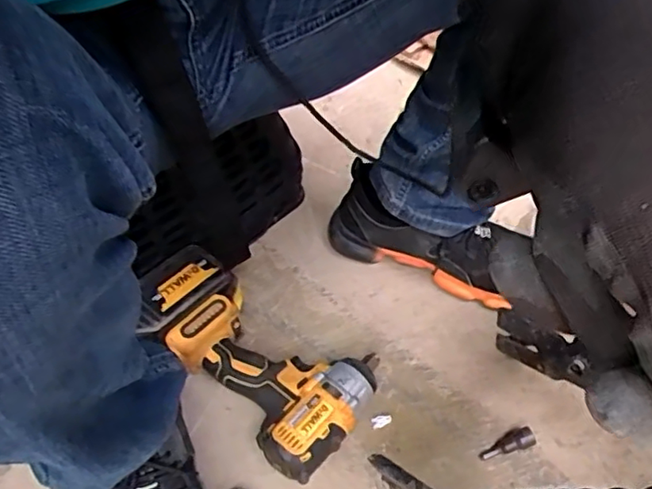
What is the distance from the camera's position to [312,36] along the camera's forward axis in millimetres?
450

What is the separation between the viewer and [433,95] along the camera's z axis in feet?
1.698

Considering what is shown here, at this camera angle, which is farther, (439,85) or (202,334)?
(202,334)

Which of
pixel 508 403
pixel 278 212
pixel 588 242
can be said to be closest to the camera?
pixel 588 242

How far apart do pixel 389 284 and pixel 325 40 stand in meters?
0.324

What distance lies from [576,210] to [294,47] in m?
0.364

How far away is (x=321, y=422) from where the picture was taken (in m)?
0.513

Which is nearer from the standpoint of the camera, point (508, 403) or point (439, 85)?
point (439, 85)

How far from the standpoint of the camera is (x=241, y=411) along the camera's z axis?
0.595 m

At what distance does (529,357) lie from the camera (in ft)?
1.713

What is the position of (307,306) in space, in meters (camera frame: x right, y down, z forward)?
(-0.021, 0.073, 0.674)

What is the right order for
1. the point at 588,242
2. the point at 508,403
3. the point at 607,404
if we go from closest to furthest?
the point at 588,242 → the point at 607,404 → the point at 508,403

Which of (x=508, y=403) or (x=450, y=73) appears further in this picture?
(x=508, y=403)

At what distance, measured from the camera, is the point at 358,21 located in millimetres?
434

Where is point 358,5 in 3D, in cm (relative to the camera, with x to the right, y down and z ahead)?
(2.4, -17.2, 42.6)

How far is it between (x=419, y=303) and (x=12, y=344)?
0.534 metres

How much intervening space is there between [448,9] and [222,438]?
0.440 meters

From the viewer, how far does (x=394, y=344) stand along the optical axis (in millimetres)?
638

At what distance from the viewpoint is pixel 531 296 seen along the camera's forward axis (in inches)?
6.84

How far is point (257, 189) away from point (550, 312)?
548mm

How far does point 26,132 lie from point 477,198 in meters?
0.154

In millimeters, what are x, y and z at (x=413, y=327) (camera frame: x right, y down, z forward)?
(101, 96, 650)

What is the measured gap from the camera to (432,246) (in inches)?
24.83
